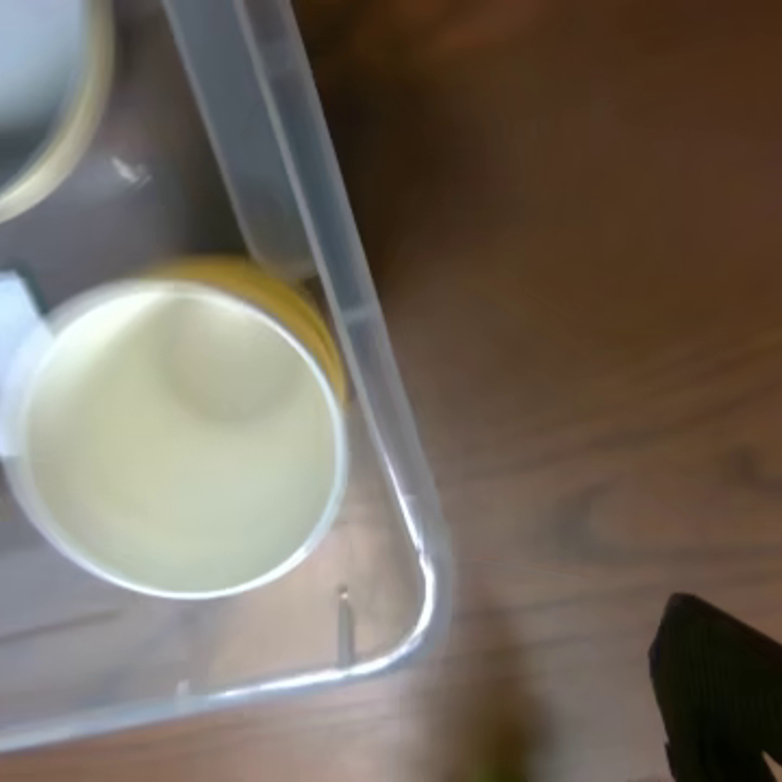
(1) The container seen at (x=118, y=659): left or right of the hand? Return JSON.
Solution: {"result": "left"}
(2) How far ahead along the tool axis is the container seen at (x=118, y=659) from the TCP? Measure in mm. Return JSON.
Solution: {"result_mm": 185}
